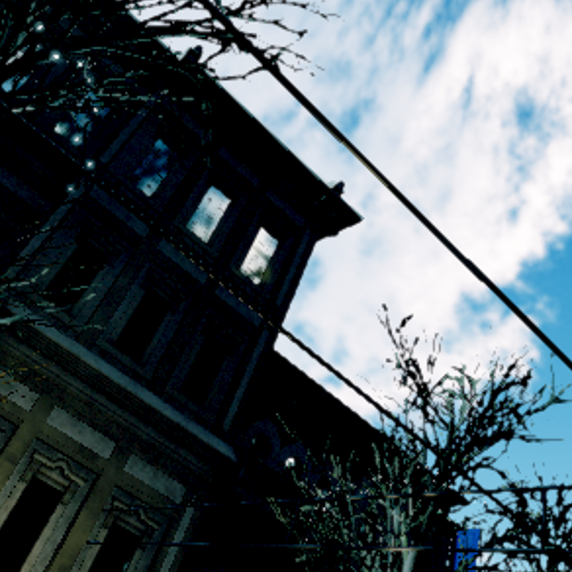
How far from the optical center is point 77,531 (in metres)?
11.3

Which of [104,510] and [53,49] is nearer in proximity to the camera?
[53,49]

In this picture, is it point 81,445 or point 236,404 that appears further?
point 236,404

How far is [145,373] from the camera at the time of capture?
12663mm

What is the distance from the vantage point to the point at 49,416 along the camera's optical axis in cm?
1139

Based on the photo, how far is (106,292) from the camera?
12.5 metres

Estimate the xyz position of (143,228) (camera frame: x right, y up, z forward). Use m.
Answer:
(-2.87, 1.31, 13.20)

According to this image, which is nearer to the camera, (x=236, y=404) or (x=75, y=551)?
(x=75, y=551)

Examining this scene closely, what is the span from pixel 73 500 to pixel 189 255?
368 inches

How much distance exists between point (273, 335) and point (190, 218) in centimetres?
321

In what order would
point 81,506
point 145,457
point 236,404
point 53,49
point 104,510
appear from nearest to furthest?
point 53,49 → point 104,510 → point 81,506 → point 145,457 → point 236,404

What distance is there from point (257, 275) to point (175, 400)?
3.45 meters

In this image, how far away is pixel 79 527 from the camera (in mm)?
11310

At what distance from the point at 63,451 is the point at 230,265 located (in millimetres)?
4961

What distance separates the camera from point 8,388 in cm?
1107

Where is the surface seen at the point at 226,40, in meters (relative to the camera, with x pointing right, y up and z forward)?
(-0.67, 2.79, 6.74)

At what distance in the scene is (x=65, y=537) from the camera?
11210mm

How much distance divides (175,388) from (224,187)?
4.67 meters

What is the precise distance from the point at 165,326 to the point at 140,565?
401 cm

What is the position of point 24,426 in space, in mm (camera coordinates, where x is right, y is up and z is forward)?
(-4094, -2054, 11050)

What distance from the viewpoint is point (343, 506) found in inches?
605

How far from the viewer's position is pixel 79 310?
39.8 ft

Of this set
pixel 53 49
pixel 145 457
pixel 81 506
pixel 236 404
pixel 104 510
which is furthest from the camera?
pixel 236 404
